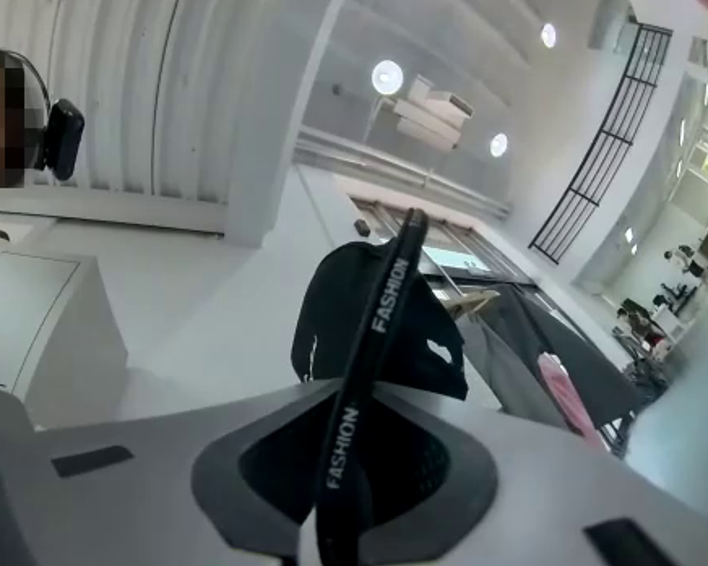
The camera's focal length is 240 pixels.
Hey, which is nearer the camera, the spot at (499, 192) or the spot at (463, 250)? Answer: spot at (463, 250)
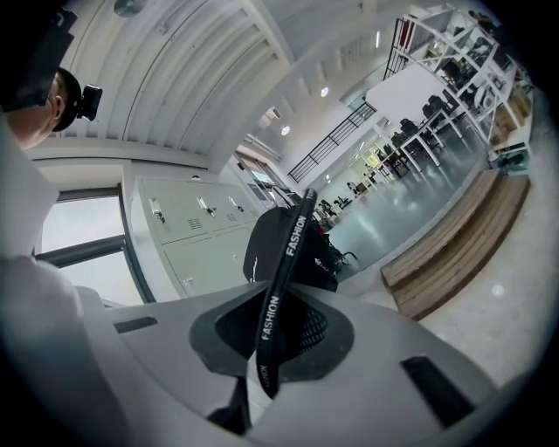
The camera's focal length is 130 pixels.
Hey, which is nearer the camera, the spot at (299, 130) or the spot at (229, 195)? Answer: spot at (229, 195)
